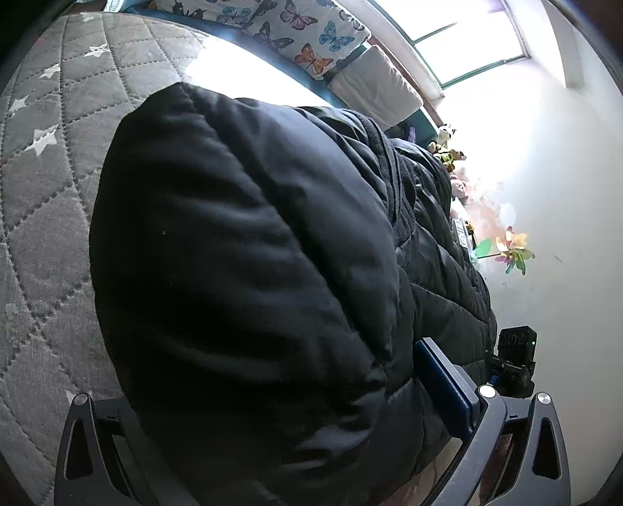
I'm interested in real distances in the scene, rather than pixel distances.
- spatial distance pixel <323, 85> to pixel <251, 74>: 185.6cm
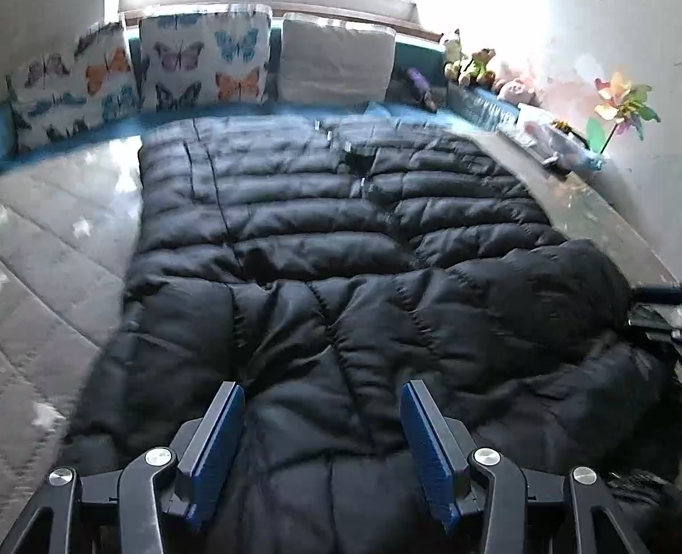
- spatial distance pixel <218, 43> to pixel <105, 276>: 207.6cm
